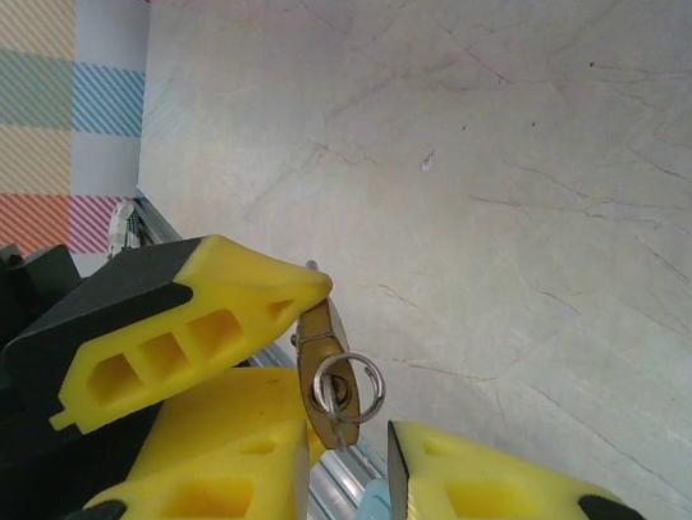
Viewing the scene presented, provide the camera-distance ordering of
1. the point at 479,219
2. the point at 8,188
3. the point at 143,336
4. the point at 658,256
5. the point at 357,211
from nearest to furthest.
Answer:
the point at 143,336
the point at 658,256
the point at 479,219
the point at 357,211
the point at 8,188

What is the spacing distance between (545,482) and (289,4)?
35.0 centimetres

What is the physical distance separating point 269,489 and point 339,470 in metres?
0.26

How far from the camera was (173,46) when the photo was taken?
53.7cm

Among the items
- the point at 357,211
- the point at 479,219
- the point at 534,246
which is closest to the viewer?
the point at 534,246

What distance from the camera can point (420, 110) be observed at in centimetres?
24.8

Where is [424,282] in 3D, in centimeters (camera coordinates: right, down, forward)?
(3.9, 1.1, 25.1)

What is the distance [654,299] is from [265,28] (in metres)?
0.32

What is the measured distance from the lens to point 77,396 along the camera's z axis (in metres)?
0.11

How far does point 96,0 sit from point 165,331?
65.4 cm

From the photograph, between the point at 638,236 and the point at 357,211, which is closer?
the point at 638,236

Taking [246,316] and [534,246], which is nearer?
[246,316]

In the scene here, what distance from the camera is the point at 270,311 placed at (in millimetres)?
120

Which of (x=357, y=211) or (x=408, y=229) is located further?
(x=357, y=211)

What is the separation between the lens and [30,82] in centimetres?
59.8

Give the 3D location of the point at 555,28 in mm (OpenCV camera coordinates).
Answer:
(80, -88, 189)

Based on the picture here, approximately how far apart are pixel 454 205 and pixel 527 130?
4.7cm

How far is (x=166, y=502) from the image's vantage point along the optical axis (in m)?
0.07

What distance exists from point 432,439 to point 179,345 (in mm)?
61

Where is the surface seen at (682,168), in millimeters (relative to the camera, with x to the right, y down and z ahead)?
(106, -29, 158)

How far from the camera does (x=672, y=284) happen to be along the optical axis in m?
0.16

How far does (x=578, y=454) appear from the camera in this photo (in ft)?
0.62

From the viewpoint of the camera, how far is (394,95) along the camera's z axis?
26.2 centimetres
